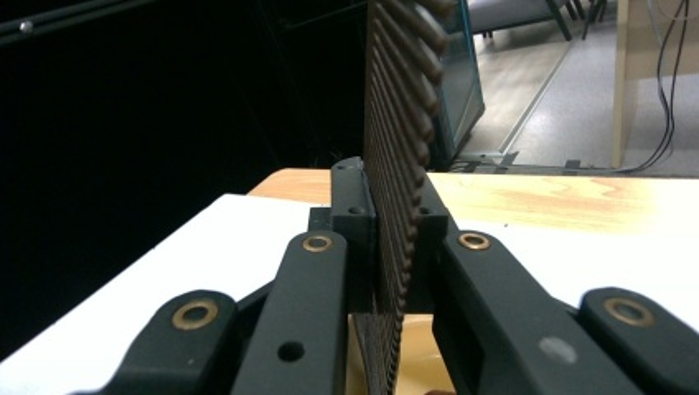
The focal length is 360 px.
Check whether the distance from the camera to the point at (140, 157) is below 200 cm. Yes
What's the camera depth reading for the point at (459, 208)? Give it in cm. Round it. 34 cm
Estimate the distance from the camera to the point at (595, 203). Give it in cm. Round it. 29 cm
Camera-to-point at (370, 297) range? Give it in cm. Round it. 10 cm
Now determine: the point at (520, 120) or the point at (442, 129), which is farther from the camera? The point at (520, 120)
How far into the scene is the point at (203, 206), counting from the camera? Give it in cm. Round it. 120 cm
